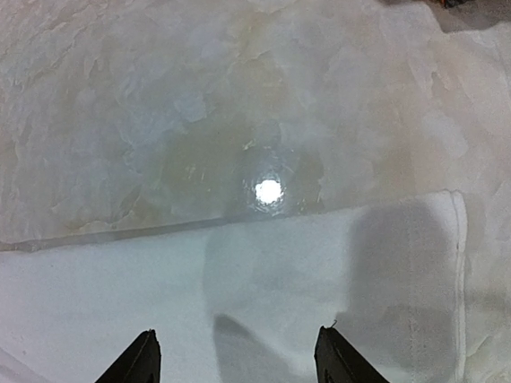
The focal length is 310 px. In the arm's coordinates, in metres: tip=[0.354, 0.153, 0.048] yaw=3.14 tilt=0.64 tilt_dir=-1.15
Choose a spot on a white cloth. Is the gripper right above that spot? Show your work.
White cloth: pixel (238, 298)
Going straight down, the gripper lands at: (262, 317)
Gap right in the picture ≈ -0.011 m
Gap up in the picture ≈ 0.009 m
Picture right, in the arm's axes = (cos(yaw), sin(yaw)) = (cos(3.14), sin(3.14)) = (-1.000, 0.002)
Picture up, in the arm's axes = (-sin(yaw), cos(yaw)) = (-0.002, -1.000)
Move = gap right * picture right + gap up * picture up = -0.011 * (-1.000, 0.002) + 0.009 * (-0.002, -1.000) = (0.011, -0.009) m
New position = tip + move = (0.354, 0.153) + (0.011, -0.009) = (0.365, 0.144) m
Length of the move = sqrt(0.011^2 + (-0.009)^2) = 0.014 m
Lined up (within 0.02 m)? 0.014 < 0.02, so yes
